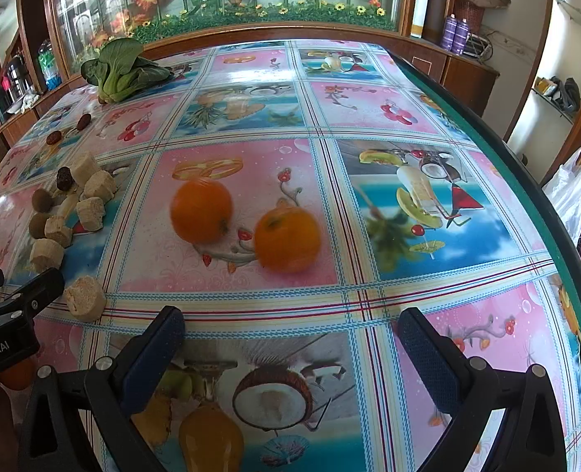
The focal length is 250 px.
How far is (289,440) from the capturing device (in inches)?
3.13

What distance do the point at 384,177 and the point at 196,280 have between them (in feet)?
0.469

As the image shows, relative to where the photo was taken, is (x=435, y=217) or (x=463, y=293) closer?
(x=463, y=293)

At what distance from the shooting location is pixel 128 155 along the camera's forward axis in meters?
0.192

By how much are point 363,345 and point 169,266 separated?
0.108 metres

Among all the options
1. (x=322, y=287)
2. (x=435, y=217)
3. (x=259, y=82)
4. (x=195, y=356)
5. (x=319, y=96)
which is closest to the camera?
(x=195, y=356)

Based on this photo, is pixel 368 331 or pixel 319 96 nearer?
pixel 368 331

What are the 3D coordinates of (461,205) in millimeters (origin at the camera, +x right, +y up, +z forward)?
(128, 23, 159)

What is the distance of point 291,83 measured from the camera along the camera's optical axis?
11.07 inches

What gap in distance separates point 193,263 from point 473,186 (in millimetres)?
220

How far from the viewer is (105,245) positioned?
136 mm

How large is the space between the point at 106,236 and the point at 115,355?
0.082 metres

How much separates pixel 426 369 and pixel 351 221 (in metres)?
0.094

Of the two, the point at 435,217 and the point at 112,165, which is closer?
the point at 435,217

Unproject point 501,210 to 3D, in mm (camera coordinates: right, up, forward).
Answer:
(176, 21, 157)

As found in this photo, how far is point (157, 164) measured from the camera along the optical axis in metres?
0.182

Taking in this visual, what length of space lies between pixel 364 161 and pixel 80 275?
218mm

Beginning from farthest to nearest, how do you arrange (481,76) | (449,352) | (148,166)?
1. (481,76)
2. (148,166)
3. (449,352)

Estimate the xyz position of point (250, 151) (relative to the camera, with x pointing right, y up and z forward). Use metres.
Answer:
(-0.031, 0.065, 0.187)

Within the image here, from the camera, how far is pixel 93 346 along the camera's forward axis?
0.317ft

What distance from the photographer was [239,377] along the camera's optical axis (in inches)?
3.80

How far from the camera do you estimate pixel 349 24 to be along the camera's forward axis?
2.897 feet

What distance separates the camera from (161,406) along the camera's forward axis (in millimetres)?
84
